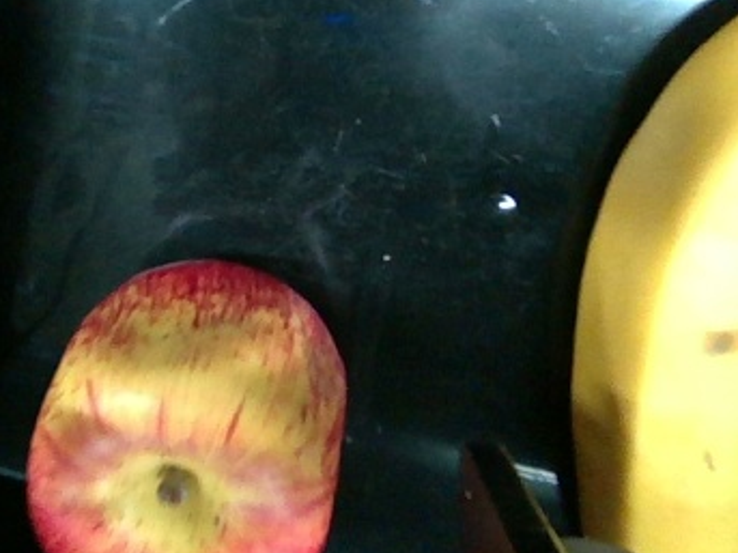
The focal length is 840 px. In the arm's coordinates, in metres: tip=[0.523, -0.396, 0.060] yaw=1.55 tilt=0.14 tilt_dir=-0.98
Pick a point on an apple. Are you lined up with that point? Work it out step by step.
Apple: pixel (188, 474)
Going straight down, the gripper lands at: (212, 488)
Error right in the image ≈ -0.003 m
Error up in the image ≈ 0.007 m
Image right, in the arm's axes = (cos(yaw), sin(yaw)) = (cos(1.55), sin(1.55)) = (0.021, 1.000)
Image up, in the arm's axes = (-sin(yaw), cos(yaw)) = (-1.000, 0.021)
Move = error right × image right + error up × image up = -0.003 × (0.021, 1.000) + 0.007 × (-1.000, 0.021) = (-0.007, -0.003) m
Target = tip + move = (0.523, -0.396) + (-0.007, -0.003) = (0.516, -0.399) m
Length of the move = √((-0.007)² + (-0.003)²) = 0.008 m
Lined up (within 0.02 m)? 0.008 < 0.02, so yes
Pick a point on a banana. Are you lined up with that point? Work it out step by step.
Banana: pixel (721, 317)
Going straight down, the gripper lands at: (212, 488)
Error right in the image ≈ 0.098 m
Error up in the image ≈ 0.032 m
Image right, in the arm's axes = (cos(yaw), sin(yaw)) = (cos(1.55), sin(1.55)) = (0.021, 1.000)
Image up, in the arm's axes = (-sin(yaw), cos(yaw)) = (-1.000, 0.021)
Move = error right × image right + error up × image up = 0.098 × (0.021, 1.000) + 0.032 × (-1.000, 0.021) = (-0.030, 0.099) m
Target = tip + move = (0.523, -0.396) + (-0.030, 0.099) = (0.493, -0.297) m
Length of the move = √((-0.030)² + 0.099²) = 0.103 m
Lined up (within 0.02 m)? 0.103 ≥ 0.02, so no
